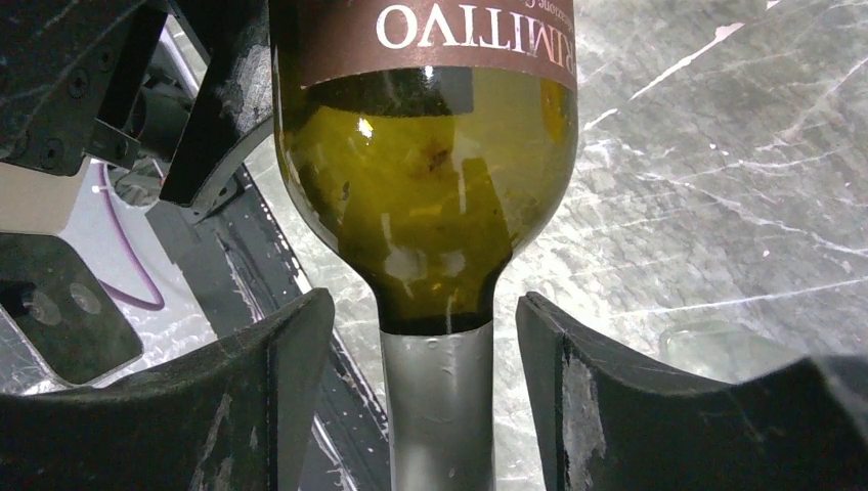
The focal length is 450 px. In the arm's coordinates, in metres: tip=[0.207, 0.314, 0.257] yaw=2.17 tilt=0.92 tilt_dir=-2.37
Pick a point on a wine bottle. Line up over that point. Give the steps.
Wine bottle: pixel (426, 132)
Where the gripper would land: (424, 299)
Error right in the picture: about 0.018 m
Error up in the picture: about 0.037 m
Picture right, in the arm's axes = (cos(yaw), sin(yaw)) = (cos(2.17), sin(2.17)) = (-0.564, 0.826)
Picture up, in the arm's axes = (-sin(yaw), cos(yaw)) = (-0.826, -0.564)
Move = error right * picture right + error up * picture up = 0.018 * (-0.564, 0.826) + 0.037 * (-0.826, -0.564) = (-0.041, -0.006) m
Goal = tip + move = (0.207, 0.314) + (-0.041, -0.006) = (0.166, 0.308) m
Distance to move = sqrt((-0.041)^2 + (-0.006)^2) = 0.041 m
Lined up already (within 0.02 m)? 0.041 >= 0.02, so no
